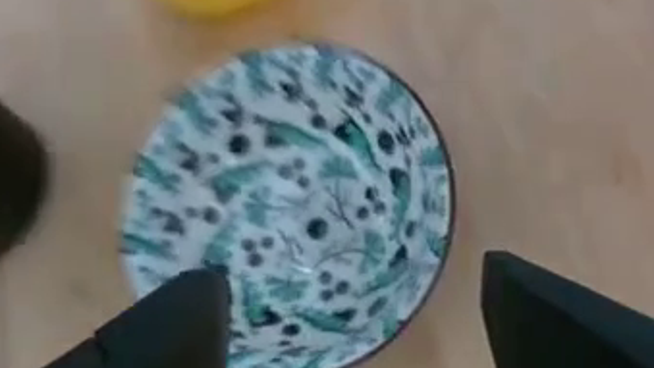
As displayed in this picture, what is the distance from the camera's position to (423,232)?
0.661ft

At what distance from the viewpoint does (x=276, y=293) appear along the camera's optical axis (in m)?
0.25

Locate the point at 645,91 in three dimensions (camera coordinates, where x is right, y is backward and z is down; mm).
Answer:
(120, -241, -35)

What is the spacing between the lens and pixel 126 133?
1.003 feet

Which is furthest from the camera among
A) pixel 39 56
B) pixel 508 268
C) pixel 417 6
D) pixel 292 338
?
pixel 39 56

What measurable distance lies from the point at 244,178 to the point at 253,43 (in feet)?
0.25

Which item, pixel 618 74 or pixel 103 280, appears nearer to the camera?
pixel 618 74

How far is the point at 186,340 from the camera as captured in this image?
0.08 m

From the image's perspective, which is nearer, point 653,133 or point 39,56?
point 653,133

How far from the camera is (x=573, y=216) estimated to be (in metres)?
0.24

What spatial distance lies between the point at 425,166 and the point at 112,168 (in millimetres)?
168

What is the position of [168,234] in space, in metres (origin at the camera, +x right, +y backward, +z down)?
(-0.061, -0.238, 0.019)

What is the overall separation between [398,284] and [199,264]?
0.08 m

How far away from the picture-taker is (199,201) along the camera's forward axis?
0.25 meters

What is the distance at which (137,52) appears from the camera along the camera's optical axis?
31.7cm

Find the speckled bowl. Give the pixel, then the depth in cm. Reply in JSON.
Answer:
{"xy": [288, 214], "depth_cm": 25.8}

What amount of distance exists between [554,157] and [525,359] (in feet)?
0.55

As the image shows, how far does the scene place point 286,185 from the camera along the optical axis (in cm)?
26.1
